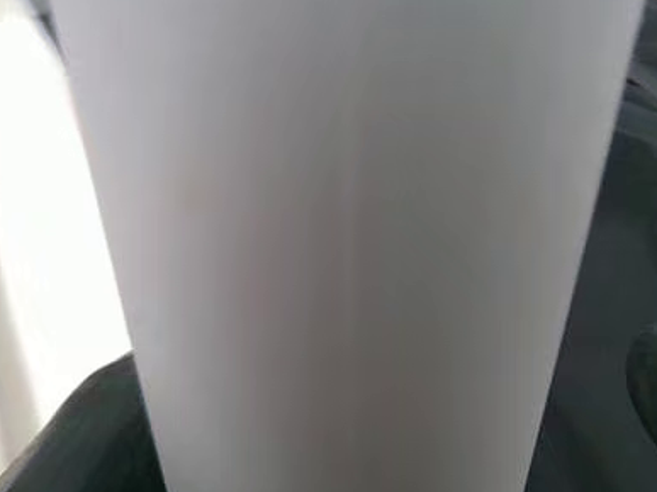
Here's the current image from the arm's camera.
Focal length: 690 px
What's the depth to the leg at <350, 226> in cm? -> 5.4 cm
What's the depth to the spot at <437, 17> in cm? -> 4.8 cm
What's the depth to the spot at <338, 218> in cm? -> 5.4 cm
